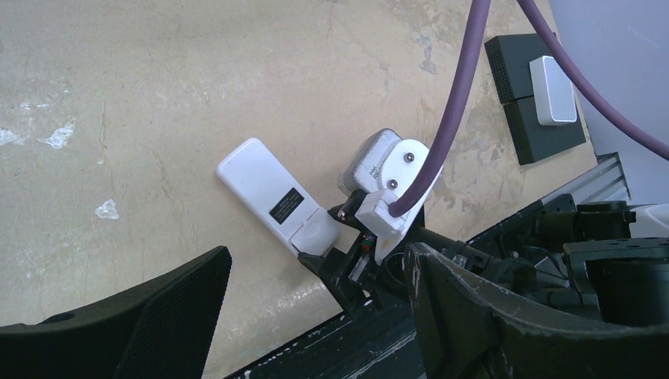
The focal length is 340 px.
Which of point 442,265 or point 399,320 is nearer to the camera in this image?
point 442,265

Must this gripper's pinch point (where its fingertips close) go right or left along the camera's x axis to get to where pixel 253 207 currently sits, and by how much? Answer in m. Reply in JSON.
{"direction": "left", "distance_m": 0.075}

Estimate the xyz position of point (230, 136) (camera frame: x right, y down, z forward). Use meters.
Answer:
(-0.109, -0.056, 0.339)

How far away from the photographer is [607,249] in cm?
19.1

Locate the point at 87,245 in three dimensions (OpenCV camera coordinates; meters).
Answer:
(-0.209, 0.044, 0.277)

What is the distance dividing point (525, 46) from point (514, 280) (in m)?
0.463

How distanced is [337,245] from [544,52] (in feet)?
1.592

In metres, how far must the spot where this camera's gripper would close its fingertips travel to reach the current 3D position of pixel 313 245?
0.203

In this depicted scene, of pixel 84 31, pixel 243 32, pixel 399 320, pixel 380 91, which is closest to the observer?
pixel 84 31

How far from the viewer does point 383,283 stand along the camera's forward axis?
0.773 ft

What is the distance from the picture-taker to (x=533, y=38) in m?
0.546

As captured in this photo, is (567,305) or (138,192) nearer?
(567,305)

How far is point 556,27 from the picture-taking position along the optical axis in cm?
66.6

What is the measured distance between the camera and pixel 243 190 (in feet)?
1.055

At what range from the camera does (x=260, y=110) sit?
0.356 meters

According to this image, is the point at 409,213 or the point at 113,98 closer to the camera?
the point at 409,213

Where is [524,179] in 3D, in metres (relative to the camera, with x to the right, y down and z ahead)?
(0.296, -0.021, 0.540)

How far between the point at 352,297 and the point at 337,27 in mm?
320

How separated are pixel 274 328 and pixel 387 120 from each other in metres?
0.275

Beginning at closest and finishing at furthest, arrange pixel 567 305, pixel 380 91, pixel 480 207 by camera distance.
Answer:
pixel 567 305
pixel 380 91
pixel 480 207

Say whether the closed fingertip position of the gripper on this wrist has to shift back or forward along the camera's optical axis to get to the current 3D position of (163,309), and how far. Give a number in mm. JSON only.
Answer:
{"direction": "back", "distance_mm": 61}

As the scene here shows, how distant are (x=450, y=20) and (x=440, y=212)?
290 millimetres

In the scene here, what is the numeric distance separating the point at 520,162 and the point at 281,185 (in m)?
0.401

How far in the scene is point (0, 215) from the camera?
0.255 meters

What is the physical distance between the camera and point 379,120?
424mm

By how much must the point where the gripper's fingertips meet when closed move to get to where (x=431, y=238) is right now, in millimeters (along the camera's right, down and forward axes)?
(74, 9, 94)

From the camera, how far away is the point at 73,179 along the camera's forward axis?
27.8 centimetres
